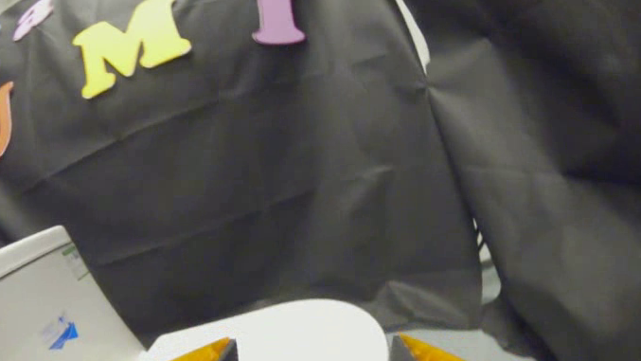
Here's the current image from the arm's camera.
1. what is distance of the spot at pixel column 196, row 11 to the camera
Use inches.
approximately 31.0 inches
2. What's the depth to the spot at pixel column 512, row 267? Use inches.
approximately 22.6 inches
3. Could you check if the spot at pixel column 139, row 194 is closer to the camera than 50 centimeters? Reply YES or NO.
NO
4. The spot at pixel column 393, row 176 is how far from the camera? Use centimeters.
approximately 94.3 centimeters
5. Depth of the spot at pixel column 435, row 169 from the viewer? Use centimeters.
approximately 88.5 centimeters
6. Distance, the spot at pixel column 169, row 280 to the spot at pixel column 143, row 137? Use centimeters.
approximately 59.0 centimeters
